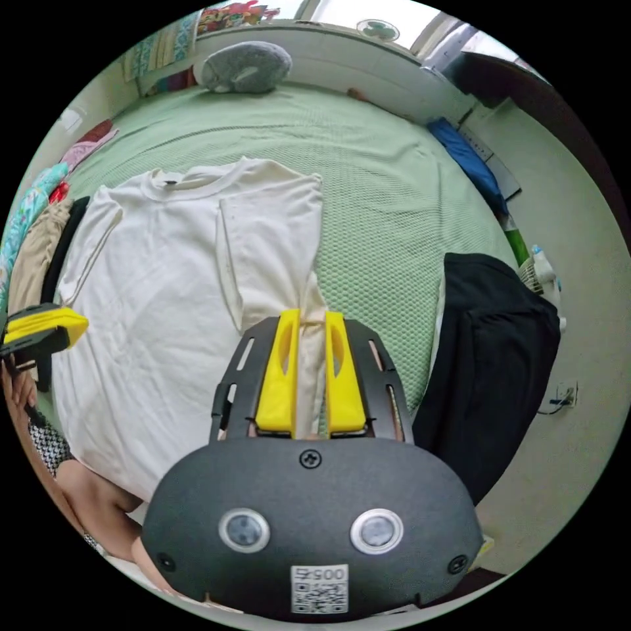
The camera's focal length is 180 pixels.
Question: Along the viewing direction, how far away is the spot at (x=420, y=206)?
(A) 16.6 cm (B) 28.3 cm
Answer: B

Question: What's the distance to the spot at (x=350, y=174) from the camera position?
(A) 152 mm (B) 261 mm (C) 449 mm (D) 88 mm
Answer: B

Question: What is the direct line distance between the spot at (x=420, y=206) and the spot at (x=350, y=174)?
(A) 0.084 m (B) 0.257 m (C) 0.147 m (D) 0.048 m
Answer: C

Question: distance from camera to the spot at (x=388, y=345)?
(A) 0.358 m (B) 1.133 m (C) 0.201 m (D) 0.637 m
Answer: C

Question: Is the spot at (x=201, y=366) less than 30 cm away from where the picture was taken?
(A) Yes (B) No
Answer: A

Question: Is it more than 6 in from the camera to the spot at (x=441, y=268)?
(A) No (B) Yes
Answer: B

